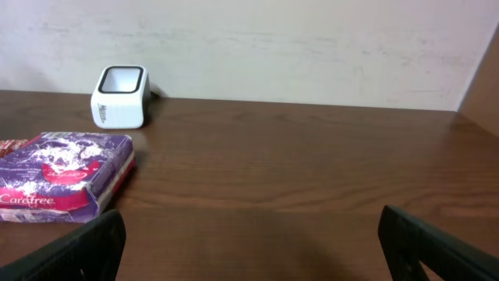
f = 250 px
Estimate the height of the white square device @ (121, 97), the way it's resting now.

Approx. 3.5 inches

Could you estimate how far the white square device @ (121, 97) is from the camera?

Approx. 17.4 inches

